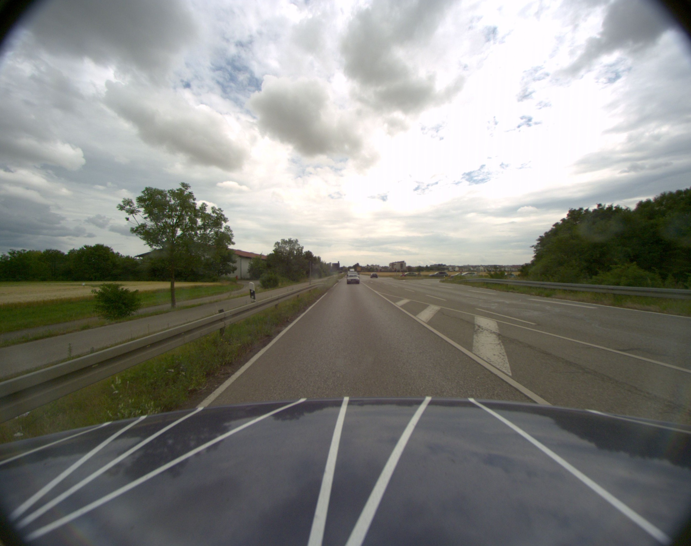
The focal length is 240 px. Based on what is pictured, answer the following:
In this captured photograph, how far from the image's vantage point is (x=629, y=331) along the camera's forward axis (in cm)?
600

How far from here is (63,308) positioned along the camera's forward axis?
16.7m

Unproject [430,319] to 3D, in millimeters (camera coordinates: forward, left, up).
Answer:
(8257, -2847, -1492)

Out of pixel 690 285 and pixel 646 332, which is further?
pixel 690 285

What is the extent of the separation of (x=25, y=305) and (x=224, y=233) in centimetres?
1462

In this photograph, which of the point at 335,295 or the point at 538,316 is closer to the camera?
the point at 538,316

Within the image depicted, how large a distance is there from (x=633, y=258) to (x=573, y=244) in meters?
4.00

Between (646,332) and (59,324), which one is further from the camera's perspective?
(59,324)

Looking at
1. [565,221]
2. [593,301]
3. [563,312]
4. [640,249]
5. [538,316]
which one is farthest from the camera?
[565,221]

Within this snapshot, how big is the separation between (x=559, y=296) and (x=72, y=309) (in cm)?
2904

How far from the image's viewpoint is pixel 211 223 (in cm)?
1361

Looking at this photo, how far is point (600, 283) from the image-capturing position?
12.4 meters

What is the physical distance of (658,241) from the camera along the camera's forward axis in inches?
726

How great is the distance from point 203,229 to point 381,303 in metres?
10.7

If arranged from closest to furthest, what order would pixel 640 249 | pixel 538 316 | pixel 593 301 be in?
pixel 538 316
pixel 593 301
pixel 640 249

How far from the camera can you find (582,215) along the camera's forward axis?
28822 mm

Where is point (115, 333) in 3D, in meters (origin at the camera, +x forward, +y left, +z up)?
(7.66, 7.30, -1.84)

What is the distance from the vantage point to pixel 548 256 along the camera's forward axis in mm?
22137

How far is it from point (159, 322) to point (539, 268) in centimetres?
2647

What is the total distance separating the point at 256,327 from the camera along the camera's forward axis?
665 centimetres

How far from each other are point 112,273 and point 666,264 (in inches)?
3079

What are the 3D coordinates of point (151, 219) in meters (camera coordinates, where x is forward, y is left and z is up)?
(11.46, 9.23, 2.66)

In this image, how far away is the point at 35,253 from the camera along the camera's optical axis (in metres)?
54.0
